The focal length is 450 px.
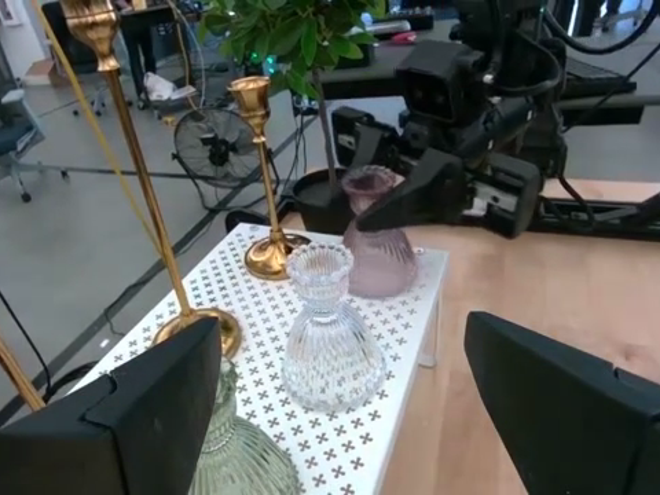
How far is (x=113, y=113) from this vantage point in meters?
4.451

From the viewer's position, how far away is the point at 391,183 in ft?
1.072

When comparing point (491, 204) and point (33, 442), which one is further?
point (491, 204)

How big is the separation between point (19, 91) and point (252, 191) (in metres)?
1.821

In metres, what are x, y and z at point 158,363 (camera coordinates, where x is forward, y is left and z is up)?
(0.076, 0.030, -0.020)

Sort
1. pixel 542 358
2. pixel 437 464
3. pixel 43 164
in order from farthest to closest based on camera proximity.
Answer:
pixel 43 164, pixel 437 464, pixel 542 358

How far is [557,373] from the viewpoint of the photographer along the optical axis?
7.6cm

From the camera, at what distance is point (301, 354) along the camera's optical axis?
0.877 feet

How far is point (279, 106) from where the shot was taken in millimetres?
3703

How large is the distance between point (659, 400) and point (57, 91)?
622.6cm

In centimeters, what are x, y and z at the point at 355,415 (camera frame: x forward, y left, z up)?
(26.5, -1.5, -10.0)

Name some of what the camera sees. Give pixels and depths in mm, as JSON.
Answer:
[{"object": "green holder", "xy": [248, 454], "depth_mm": 200}]

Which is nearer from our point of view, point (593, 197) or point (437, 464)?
point (437, 464)

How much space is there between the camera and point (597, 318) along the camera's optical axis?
50.6cm

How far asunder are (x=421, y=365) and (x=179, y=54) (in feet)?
15.175

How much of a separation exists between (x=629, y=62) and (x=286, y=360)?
1131 mm

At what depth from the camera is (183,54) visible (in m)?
4.144

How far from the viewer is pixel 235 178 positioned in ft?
8.643
